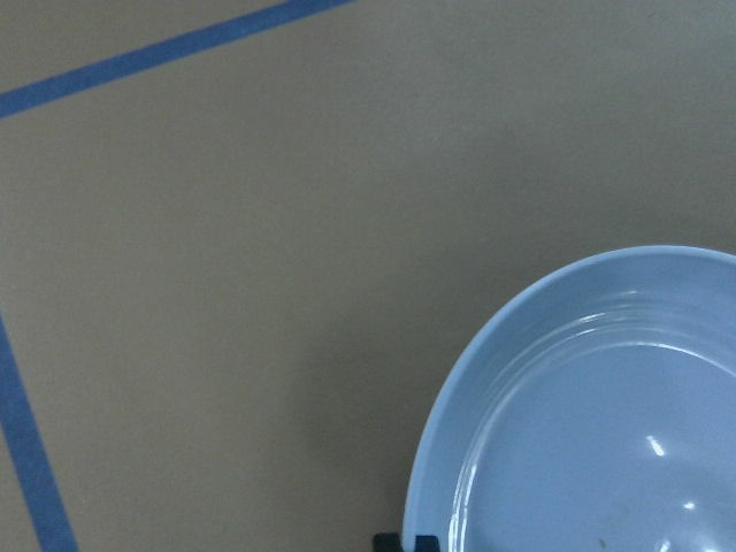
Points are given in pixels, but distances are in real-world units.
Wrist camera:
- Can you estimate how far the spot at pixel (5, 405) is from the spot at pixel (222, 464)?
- about 74 millimeters
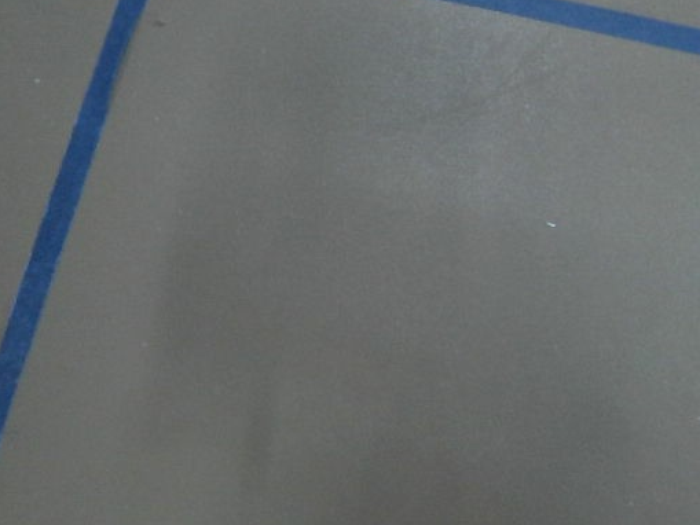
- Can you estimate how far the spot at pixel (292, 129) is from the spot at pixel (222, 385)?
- about 89 millimeters
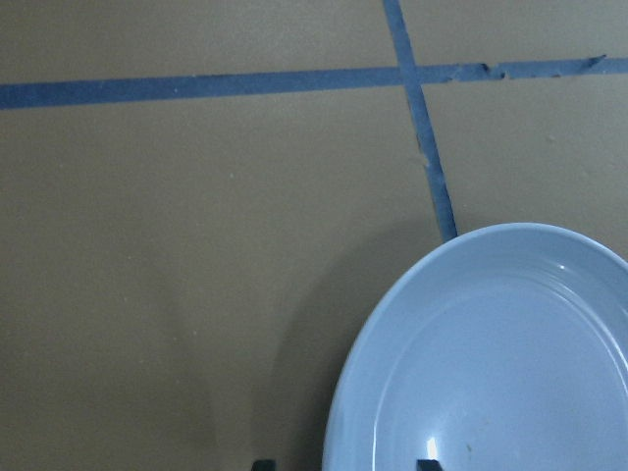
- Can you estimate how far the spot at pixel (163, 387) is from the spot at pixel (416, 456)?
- about 107 millimeters
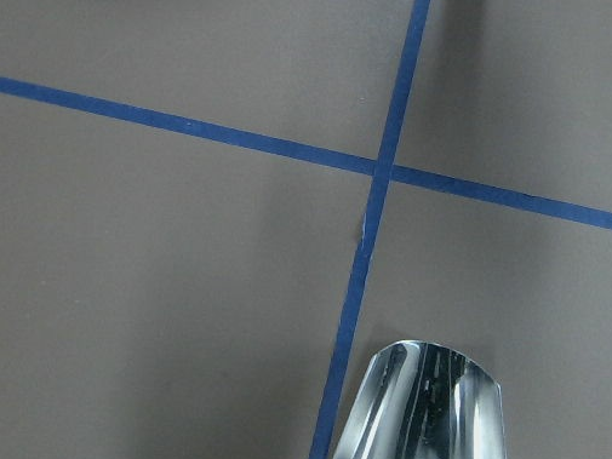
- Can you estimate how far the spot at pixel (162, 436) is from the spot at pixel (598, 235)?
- about 279 millimeters
